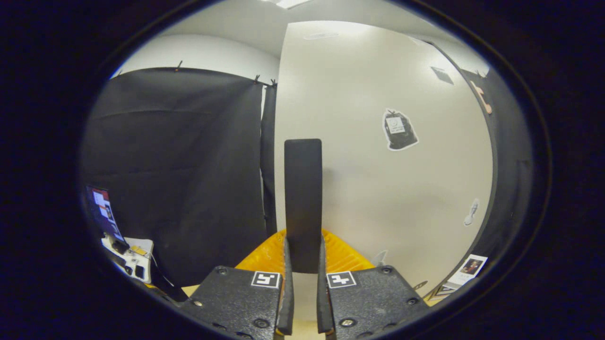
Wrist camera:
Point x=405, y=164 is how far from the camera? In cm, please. 13.9
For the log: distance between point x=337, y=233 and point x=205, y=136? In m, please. 0.480
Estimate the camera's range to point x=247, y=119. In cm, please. 51.3
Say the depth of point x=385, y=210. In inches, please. 5.7
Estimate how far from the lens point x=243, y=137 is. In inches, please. 19.7
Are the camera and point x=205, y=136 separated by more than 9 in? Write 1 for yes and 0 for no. 1
